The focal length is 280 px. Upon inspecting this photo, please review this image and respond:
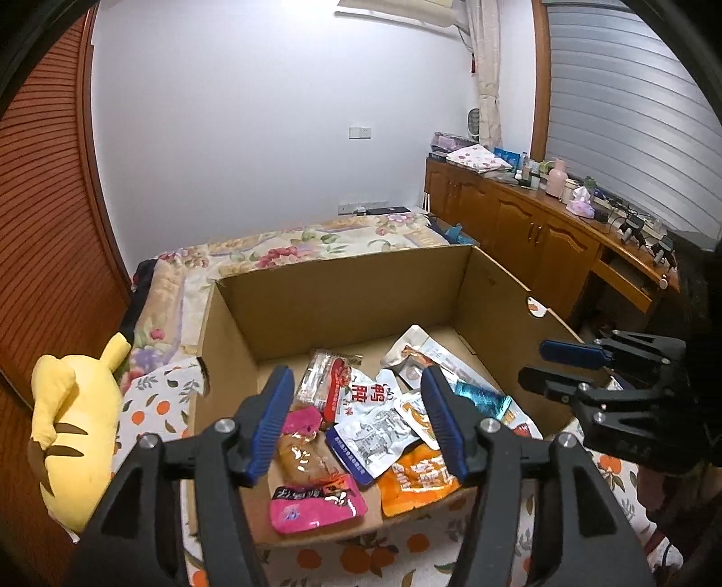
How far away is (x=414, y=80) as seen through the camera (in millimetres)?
1601

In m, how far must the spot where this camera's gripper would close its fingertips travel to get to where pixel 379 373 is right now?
0.181

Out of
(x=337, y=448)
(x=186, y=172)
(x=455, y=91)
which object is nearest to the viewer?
(x=337, y=448)

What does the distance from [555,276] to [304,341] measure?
1422 millimetres

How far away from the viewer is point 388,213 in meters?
2.118

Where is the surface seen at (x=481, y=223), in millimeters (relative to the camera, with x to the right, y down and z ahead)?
(827, -513, 1692)

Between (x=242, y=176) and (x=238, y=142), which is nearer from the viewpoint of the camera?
(x=238, y=142)

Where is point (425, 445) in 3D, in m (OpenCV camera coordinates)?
(0.063, 0.137, 0.230)

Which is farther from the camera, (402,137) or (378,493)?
(402,137)

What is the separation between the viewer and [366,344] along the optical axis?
35.8cm

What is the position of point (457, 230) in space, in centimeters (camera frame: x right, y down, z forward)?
(70.9, -49.2, 185.2)

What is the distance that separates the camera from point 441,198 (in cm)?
203.7

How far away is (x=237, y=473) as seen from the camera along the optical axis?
0.058 m

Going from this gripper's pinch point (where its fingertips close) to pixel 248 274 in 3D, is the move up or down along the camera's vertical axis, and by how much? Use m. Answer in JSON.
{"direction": "up", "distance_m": 0.060}

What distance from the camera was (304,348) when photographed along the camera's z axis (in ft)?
1.103

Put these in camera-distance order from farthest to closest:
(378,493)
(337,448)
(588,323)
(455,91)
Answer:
(455,91) > (588,323) > (337,448) > (378,493)

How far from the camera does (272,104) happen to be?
1.437 meters

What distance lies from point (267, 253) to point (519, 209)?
1.362 m

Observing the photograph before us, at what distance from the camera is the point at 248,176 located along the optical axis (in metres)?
1.680

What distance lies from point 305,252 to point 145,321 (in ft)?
2.326

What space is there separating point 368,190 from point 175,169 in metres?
1.474

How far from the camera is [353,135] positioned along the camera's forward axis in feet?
5.790

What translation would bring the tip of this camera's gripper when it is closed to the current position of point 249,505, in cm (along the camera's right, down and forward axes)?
(-7.6, 11.0, 1.4)

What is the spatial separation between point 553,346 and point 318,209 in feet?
6.691

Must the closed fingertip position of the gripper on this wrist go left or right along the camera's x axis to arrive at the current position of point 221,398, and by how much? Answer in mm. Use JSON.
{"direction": "left", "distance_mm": 106}

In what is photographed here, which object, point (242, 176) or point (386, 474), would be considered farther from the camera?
point (242, 176)

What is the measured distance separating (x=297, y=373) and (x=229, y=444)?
25.6 centimetres
